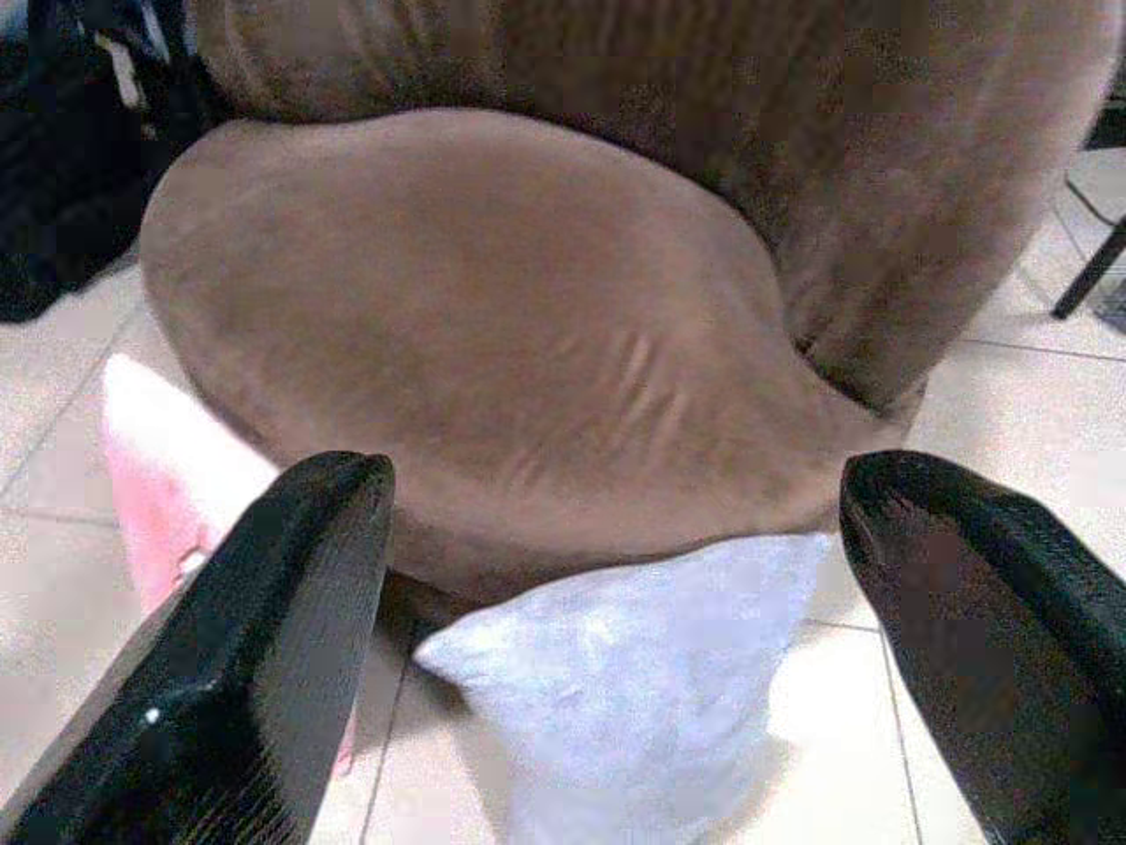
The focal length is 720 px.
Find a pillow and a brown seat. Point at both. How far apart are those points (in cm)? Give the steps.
Pillow: pixel (620, 678), depth ≈ 42.5 cm
Brown seat: pixel (607, 356), depth ≈ 55.8 cm
Offset in the image plane ≈ 20.2 cm
Depth offset = 55.8 - 42.5 = 13.3 cm
Distance = sqrt(offset in the image plane^2 + depth offset^2) = sqrt(20.2^2 + 13.3^2) = 24.2 cm
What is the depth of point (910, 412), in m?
0.62
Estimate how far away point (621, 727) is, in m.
0.41
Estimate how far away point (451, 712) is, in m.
0.74
